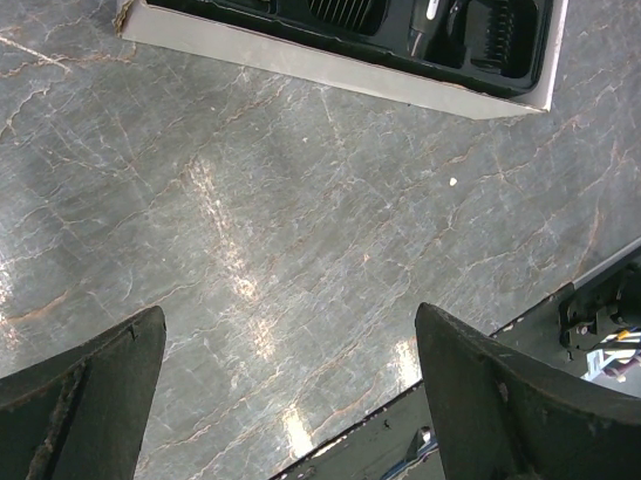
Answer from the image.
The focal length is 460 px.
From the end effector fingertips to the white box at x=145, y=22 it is 15.7 centimeters.
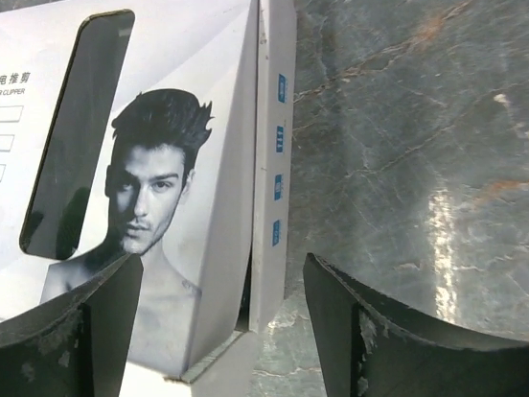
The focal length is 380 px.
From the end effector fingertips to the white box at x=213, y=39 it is 11.7 centimeters.
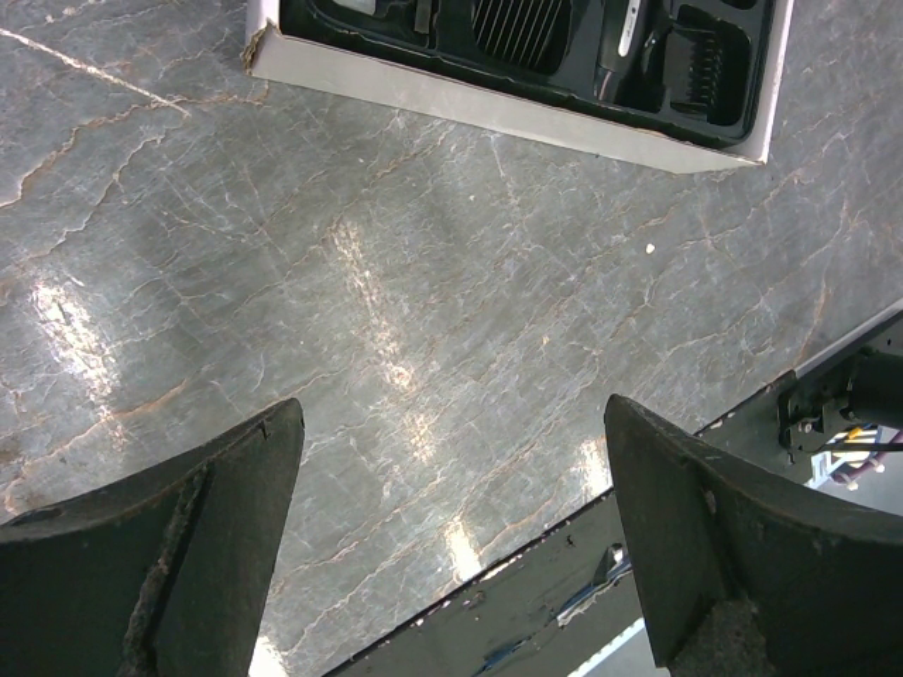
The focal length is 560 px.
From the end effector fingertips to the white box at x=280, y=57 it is 15.7 centimeters.
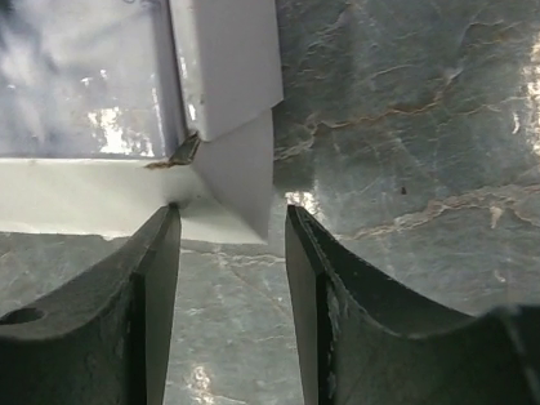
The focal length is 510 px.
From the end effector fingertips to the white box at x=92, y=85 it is 5.6 centimeters.
